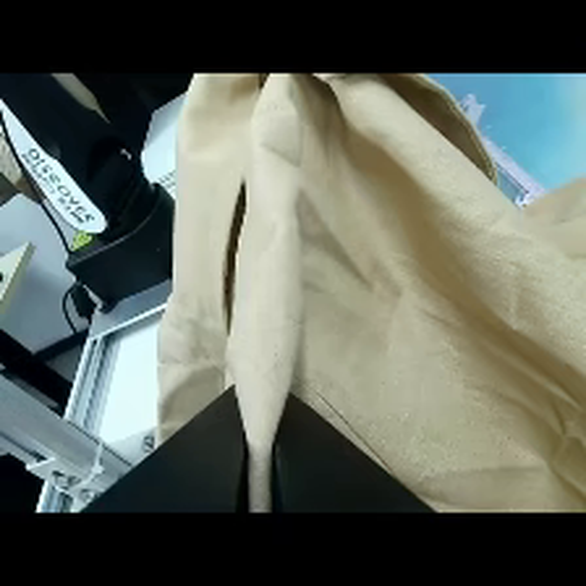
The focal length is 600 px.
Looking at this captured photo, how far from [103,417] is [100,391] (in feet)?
0.143

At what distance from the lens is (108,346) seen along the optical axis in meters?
0.712

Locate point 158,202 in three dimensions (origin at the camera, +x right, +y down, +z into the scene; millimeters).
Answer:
(-110, -141, 691)

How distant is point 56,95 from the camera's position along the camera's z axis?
0.601 metres

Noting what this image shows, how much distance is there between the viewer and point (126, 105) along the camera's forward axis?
1.152 meters

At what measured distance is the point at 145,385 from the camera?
2.024 ft

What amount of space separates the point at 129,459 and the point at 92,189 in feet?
0.955

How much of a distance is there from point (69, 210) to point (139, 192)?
83 mm

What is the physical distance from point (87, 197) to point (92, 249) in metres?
0.073

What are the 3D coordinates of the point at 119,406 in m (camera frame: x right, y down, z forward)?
(-0.140, 0.085, 0.621)

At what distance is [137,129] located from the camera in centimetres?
115.2

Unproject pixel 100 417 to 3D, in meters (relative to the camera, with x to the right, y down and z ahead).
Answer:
(-0.161, 0.097, 0.630)

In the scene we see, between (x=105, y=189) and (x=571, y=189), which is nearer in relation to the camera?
(x=571, y=189)

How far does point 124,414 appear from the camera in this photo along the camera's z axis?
1.992ft

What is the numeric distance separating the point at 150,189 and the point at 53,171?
4.58 inches

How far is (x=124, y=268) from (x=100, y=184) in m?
0.102

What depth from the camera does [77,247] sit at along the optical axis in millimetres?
712

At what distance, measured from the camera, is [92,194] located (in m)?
0.643

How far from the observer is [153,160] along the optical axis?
1011 millimetres

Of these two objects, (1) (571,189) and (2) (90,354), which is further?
(2) (90,354)
